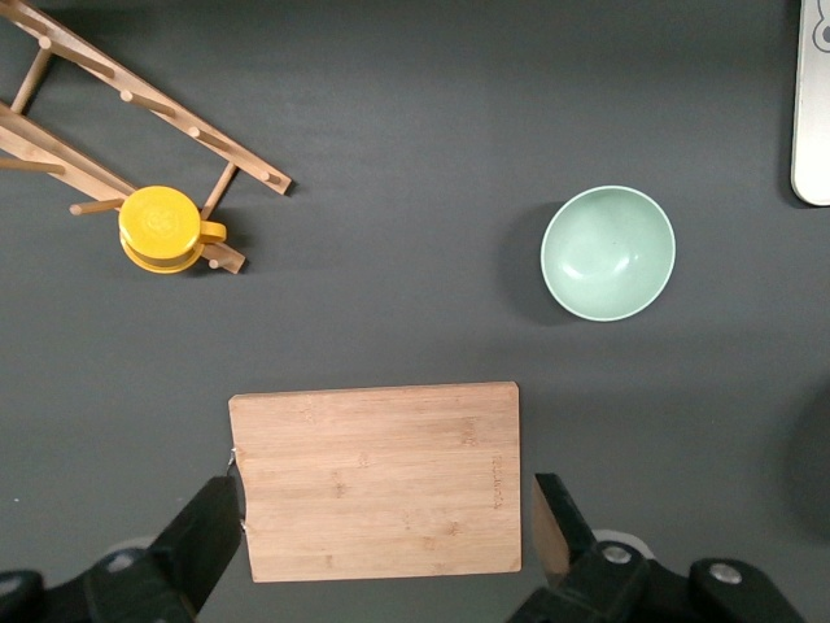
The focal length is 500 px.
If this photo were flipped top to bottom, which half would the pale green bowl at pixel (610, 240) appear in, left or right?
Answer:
Right
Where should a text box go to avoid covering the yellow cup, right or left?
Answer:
Right
